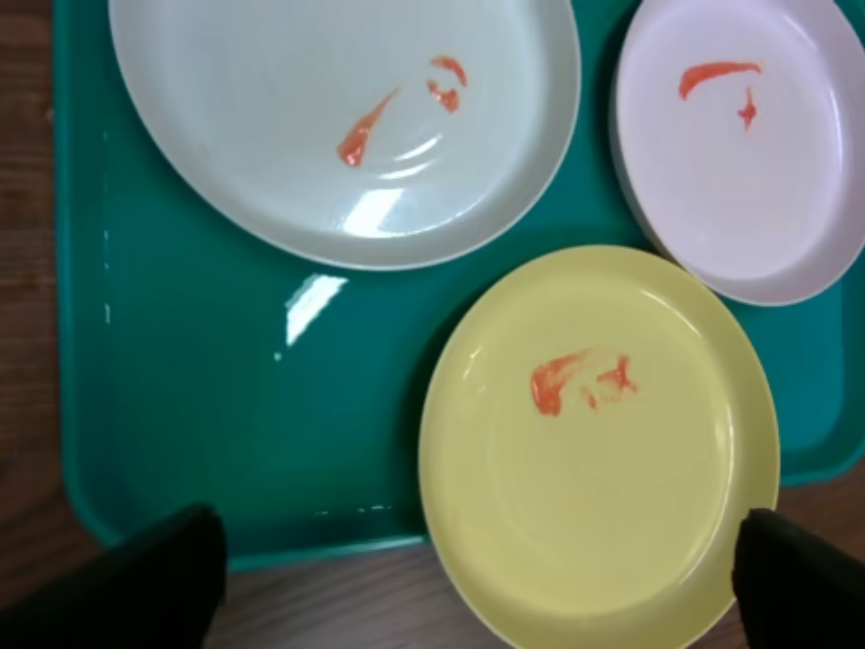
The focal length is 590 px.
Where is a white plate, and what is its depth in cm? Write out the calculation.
Position in the image: (258, 74)
Edge pixels: (152, 135), (570, 135)
Apparent size = 570 - 152 = 418 px
Real size ≈ 16.8 cm
Depth = focal length × real size / apparent size = 590 × 16.8 / 418 = 23.7 cm
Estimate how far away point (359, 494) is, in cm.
25.0
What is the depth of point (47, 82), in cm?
21.3
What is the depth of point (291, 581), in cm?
24.2
